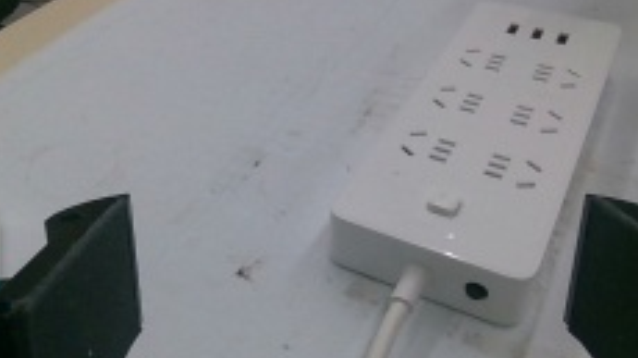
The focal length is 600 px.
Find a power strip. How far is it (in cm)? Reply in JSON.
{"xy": [447, 206], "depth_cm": 24.2}
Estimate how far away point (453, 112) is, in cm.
29.5
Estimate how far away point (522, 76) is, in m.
0.31
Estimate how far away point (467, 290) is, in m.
0.23
